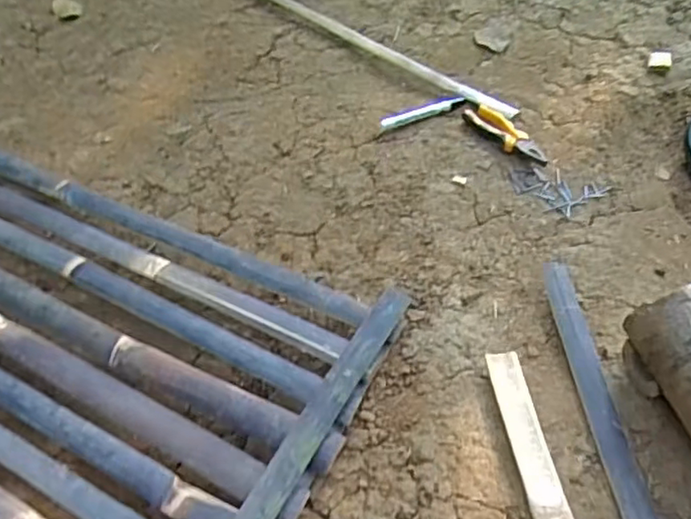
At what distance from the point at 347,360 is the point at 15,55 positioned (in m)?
0.95

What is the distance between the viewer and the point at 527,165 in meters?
0.85

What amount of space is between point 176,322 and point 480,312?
0.35m

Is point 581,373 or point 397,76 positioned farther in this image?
point 397,76

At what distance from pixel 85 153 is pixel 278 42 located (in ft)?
1.34

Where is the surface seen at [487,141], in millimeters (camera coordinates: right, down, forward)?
(205, -170, 882)

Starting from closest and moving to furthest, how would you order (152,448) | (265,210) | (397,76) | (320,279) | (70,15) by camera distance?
(152,448), (320,279), (265,210), (397,76), (70,15)

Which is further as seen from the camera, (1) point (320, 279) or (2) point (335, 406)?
(1) point (320, 279)

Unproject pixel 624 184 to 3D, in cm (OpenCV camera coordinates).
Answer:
(38.0, -10.2, 83.4)

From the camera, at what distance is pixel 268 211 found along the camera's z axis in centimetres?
82.5

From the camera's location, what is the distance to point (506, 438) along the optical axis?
22.80 inches

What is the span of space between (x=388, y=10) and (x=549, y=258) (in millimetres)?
661

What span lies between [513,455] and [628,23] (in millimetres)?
864

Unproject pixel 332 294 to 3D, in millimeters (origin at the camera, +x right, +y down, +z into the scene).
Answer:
(-15, 40, 700)

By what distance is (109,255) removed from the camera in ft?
2.54

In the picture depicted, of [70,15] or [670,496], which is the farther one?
[70,15]

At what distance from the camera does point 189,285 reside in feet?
2.32

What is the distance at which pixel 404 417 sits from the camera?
24.07 inches

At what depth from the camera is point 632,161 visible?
86.6 centimetres

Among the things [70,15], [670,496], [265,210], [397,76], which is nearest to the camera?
[670,496]

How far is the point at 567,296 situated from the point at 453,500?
256 mm

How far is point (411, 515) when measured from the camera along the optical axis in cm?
55.0

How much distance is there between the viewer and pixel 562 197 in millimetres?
819
